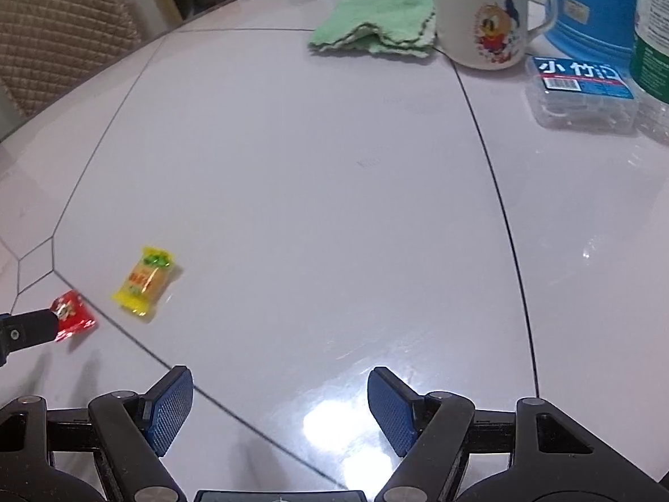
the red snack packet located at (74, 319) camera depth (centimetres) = 27
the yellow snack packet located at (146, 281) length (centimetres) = 5
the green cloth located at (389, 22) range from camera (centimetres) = 34
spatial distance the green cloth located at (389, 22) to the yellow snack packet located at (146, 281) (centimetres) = 31
